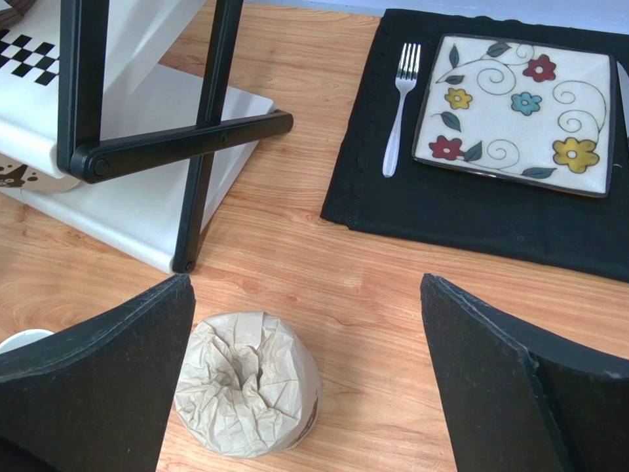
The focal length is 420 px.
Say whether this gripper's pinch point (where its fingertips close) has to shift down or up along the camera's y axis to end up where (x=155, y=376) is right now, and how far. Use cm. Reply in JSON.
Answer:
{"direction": "down", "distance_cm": 2.2}

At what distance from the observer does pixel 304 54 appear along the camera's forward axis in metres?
0.600

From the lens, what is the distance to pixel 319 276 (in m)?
0.459

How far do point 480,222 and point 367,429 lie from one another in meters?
0.242

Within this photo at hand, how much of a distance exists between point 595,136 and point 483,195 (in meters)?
0.150

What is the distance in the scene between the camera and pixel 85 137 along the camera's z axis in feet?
0.886

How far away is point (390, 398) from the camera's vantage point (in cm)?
40.2

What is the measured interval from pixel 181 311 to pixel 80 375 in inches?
2.33

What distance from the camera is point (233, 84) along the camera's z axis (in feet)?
1.924

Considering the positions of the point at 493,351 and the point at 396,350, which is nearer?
the point at 493,351

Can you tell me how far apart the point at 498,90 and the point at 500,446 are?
0.529 meters

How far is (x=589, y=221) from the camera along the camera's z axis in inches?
17.65

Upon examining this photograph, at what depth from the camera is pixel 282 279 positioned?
46.1cm

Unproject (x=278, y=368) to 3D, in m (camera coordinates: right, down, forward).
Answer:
(-0.026, 0.097, 0.308)

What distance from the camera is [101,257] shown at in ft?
1.607

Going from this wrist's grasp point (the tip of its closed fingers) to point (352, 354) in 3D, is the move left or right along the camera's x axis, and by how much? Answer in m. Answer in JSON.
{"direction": "right", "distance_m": 0.041}

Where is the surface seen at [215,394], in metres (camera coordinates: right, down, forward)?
(-0.071, 0.115, 0.303)

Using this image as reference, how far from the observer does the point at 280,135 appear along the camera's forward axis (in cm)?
54.2

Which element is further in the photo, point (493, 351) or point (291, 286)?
point (291, 286)

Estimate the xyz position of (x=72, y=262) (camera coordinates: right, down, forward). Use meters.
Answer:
(-0.286, 0.031, 0.491)

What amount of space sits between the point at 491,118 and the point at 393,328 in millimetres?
281

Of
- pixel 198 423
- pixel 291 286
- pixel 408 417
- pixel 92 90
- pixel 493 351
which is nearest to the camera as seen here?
pixel 493 351

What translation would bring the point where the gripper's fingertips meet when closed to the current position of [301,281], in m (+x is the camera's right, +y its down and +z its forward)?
(-0.011, 0.033, 0.309)

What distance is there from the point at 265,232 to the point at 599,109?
41.6 centimetres

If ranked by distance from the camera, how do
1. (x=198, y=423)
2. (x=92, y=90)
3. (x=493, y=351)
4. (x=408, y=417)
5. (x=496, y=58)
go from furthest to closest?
1. (x=496, y=58)
2. (x=408, y=417)
3. (x=198, y=423)
4. (x=92, y=90)
5. (x=493, y=351)

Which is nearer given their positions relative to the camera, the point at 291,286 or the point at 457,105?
the point at 291,286

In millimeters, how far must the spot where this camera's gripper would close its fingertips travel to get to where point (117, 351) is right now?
70
